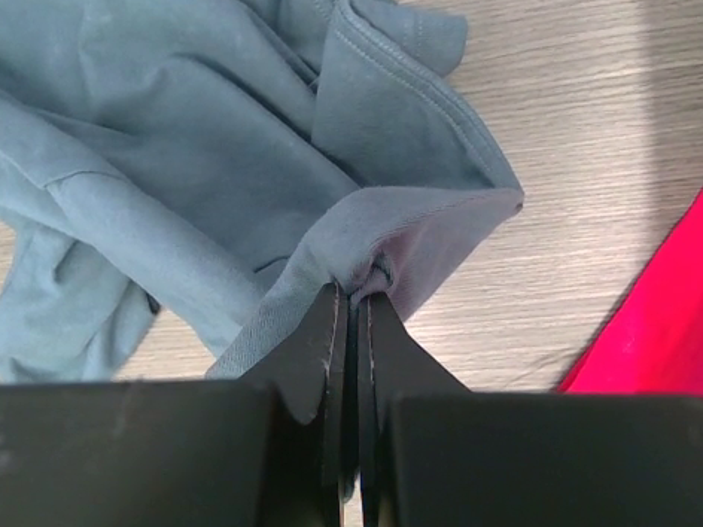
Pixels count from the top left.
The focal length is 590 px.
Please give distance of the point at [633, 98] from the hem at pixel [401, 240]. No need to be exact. 18 centimetres.
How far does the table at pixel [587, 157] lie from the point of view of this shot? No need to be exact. 27 centimetres.
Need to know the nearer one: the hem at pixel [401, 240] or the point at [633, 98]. The hem at pixel [401, 240].
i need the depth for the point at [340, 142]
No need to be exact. 27 centimetres.
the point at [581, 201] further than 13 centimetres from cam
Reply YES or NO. YES.
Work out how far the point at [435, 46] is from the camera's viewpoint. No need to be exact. 26 centimetres.
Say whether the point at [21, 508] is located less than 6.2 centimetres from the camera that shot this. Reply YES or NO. YES.
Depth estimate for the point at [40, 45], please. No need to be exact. 28 centimetres.
